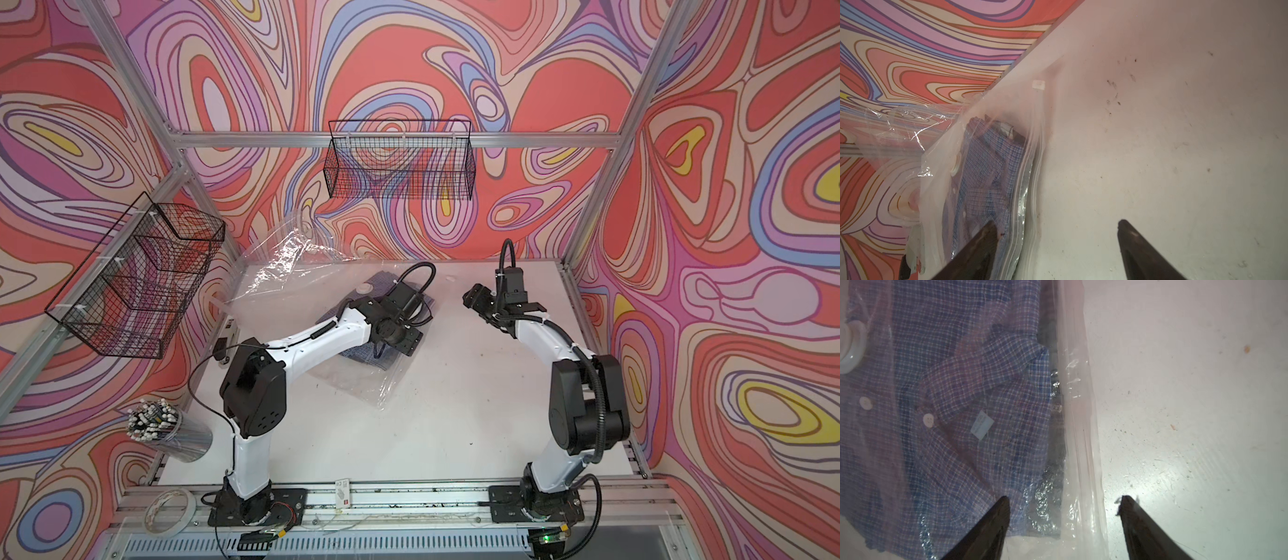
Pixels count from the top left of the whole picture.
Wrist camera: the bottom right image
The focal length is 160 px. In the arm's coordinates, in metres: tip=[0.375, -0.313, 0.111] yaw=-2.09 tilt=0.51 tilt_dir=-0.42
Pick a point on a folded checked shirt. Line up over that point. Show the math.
Folded checked shirt: pixel (973, 376)
Spot straight below the gripper: (1068, 466)
Offset right in the picture ≈ -0.089 m
Offset up in the picture ≈ 0.089 m
Picture right, in the arm's axes = (cos(yaw), sin(yaw)) = (cos(-2.09), sin(-2.09)) = (-0.496, -0.868)
Picture up, in the arm's axes = (-sin(yaw), cos(yaw)) = (0.868, -0.496)
Move = offset right * picture right + offset up * picture up = -0.089 * (-0.496, -0.868) + 0.089 * (0.868, -0.496) = (0.121, 0.033) m
Goal = tip + move = (0.375, -0.313) + (0.121, 0.033) = (0.496, -0.280) m
Length of the move = sqrt(0.121^2 + 0.033^2) = 0.125 m
Lined up already (within 0.02 m)? 0.125 >= 0.02, so no
